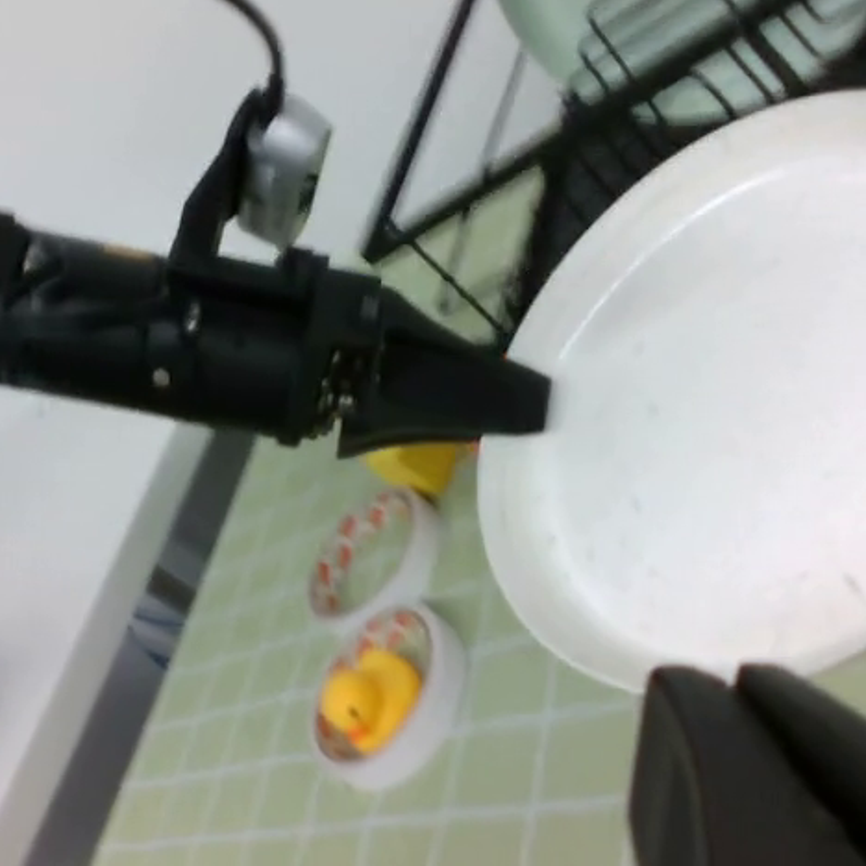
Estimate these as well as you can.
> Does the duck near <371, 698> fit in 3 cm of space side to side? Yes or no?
No
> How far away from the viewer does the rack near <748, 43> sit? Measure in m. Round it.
0.40 m
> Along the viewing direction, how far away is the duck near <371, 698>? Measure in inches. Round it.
20 in
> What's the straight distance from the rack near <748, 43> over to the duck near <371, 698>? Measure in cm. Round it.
31 cm
